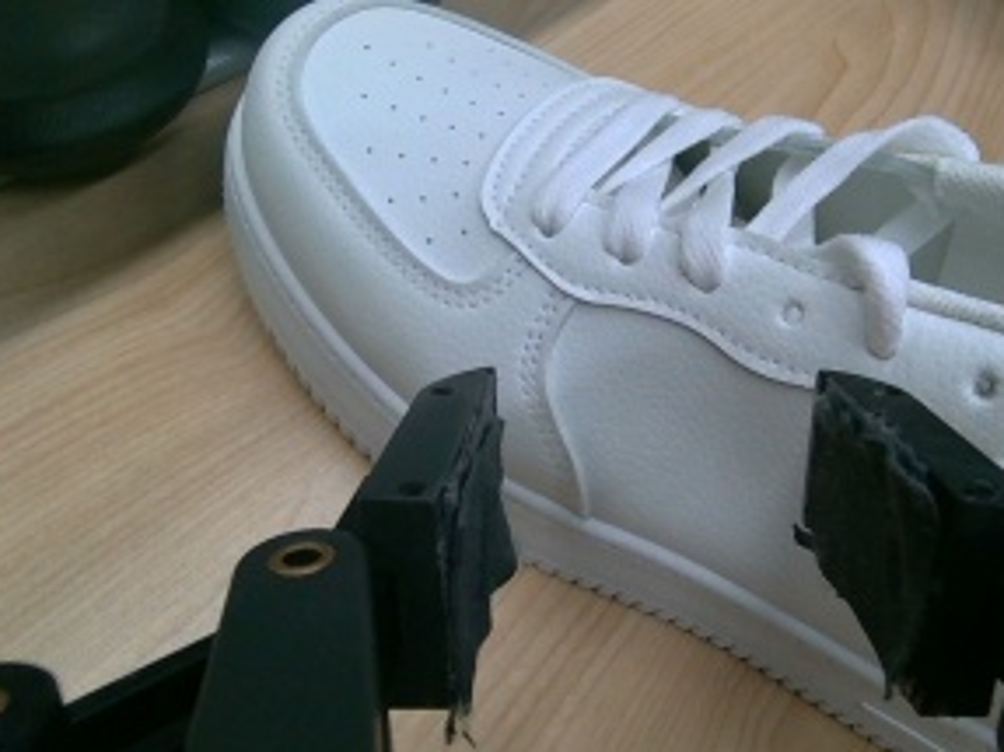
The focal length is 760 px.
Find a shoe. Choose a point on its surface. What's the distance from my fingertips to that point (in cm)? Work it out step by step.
Where the fingertips would meet: pixel (645, 470), depth: about 11.4 cm
Shoe: pixel (540, 225), depth: about 14.4 cm
Forward = object depth - fingertip depth = 14.4 - 11.4 = 3.0 cm
Right of the fingertips: about -1.7 cm
Down from the fingertips: about -4.4 cm
Distance = sqrt(forward^2 + right^2 + down^2) = sqrt(3.0^2 + (-1.7)^2 + (-4.4)^2) = 5.6 cm
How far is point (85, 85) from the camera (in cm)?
17.3
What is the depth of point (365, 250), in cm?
15.4
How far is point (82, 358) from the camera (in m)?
0.179
